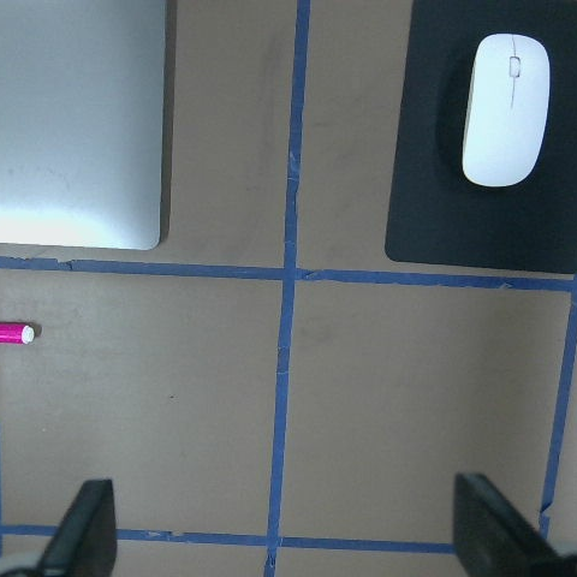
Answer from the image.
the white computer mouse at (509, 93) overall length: 11.2 cm.
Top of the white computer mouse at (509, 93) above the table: 2.3 cm.
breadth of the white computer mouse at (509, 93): 5.9 cm.
